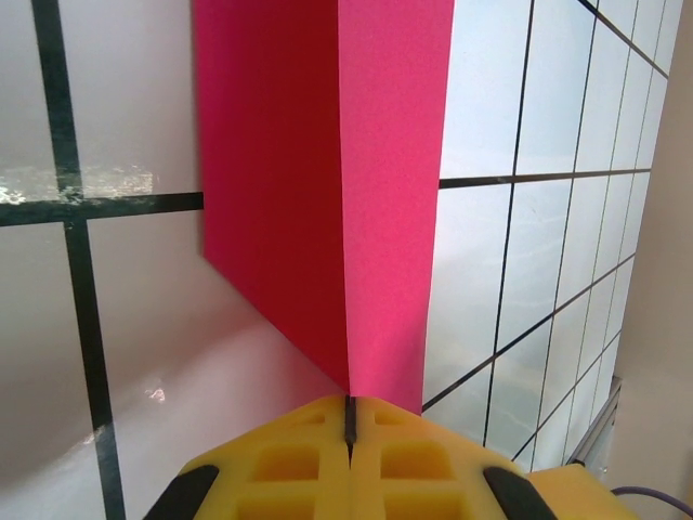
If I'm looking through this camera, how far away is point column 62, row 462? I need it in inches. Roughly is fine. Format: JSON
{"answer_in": 3}
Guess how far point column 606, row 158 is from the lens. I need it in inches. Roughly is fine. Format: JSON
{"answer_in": 14}
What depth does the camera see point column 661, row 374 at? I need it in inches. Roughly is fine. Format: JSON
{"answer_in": 24}
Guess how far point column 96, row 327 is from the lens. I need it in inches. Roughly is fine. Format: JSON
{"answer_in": 3}
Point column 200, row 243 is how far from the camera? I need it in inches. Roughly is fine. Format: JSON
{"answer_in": 4}
